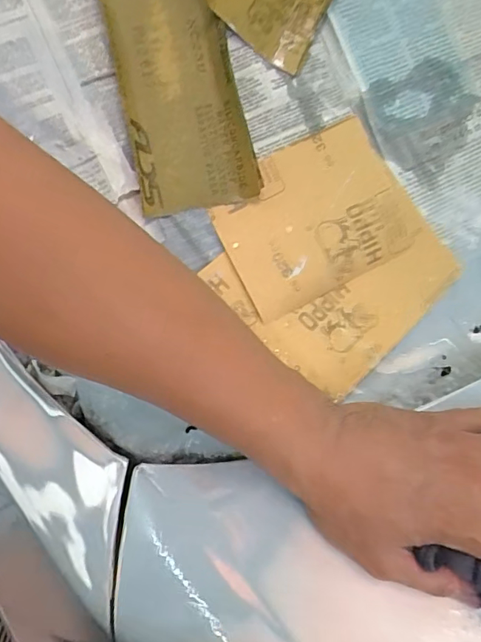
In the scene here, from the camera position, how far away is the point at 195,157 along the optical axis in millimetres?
362

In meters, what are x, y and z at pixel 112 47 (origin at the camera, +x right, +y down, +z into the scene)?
(-0.091, -0.193, 0.341)

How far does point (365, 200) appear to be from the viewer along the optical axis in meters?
0.381

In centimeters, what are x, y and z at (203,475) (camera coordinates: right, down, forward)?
(-2.5, 10.1, 31.6)

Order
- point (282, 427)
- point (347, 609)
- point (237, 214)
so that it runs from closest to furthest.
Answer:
point (282, 427)
point (347, 609)
point (237, 214)

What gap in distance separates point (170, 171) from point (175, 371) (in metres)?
0.188

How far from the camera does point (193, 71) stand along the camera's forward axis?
35.8 centimetres

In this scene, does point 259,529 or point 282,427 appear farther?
point 259,529

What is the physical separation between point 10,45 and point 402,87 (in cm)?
29.6

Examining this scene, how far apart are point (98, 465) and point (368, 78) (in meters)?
0.354

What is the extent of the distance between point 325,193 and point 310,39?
0.117 metres

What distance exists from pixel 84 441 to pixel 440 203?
0.335 meters

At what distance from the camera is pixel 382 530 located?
0.282 metres

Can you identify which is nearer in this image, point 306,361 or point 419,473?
point 419,473

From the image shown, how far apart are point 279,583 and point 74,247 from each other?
24.0cm

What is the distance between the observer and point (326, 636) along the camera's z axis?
0.980ft

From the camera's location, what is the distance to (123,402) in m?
0.335

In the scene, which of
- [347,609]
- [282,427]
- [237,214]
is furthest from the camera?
[237,214]

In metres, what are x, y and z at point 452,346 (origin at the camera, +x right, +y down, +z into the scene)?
(0.170, 0.020, 0.396)

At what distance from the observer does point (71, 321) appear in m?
0.198

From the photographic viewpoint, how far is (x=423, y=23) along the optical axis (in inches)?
16.02

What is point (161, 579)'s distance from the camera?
0.978 ft

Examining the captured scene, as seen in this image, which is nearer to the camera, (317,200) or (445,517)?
(445,517)
